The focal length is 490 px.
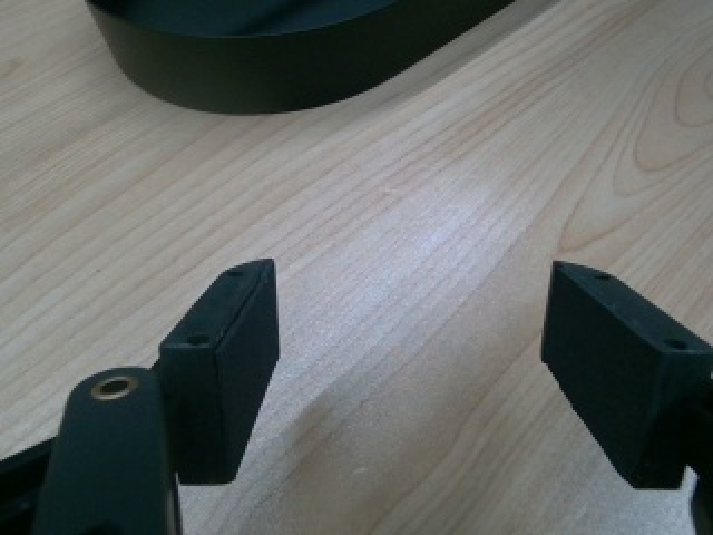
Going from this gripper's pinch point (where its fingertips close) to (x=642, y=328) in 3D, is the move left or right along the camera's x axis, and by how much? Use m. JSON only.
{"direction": "right", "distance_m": 0.028}

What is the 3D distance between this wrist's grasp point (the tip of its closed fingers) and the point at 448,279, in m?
0.03

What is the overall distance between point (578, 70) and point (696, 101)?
4.3 centimetres

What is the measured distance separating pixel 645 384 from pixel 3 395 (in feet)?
0.48

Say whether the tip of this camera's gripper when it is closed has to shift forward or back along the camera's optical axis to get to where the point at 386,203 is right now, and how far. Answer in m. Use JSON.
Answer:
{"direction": "forward", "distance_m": 0.041}

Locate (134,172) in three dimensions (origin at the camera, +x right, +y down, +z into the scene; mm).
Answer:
(-77, -33, 169)

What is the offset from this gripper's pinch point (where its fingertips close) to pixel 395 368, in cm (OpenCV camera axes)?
(-0.2, 1.8, 1.1)

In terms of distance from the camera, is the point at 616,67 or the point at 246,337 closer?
the point at 246,337

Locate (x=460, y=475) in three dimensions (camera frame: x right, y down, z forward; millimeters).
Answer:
(24, 47, 109)

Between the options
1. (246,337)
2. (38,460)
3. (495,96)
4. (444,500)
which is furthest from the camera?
(495,96)

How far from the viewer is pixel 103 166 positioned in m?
0.17

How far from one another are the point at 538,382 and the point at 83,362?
11.9 cm

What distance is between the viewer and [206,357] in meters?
0.07

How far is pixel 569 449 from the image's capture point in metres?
0.11

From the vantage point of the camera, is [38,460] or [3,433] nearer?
[38,460]

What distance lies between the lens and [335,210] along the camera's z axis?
0.15 metres

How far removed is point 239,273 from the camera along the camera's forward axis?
0.314 ft

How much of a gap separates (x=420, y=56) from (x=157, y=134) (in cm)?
10.6

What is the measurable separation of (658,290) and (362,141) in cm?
10.4

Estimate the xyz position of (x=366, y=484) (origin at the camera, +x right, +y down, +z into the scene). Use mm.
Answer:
(2, 49, 109)

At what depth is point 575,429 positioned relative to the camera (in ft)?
0.37

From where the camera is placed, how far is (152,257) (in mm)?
148

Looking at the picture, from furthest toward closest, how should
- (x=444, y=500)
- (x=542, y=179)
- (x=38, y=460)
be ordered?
(x=542, y=179) > (x=444, y=500) > (x=38, y=460)

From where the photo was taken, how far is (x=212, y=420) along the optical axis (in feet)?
0.24

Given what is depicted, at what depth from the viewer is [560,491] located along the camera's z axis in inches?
4.18

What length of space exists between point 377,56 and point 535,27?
0.255 ft

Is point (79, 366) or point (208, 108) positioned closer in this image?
point (79, 366)
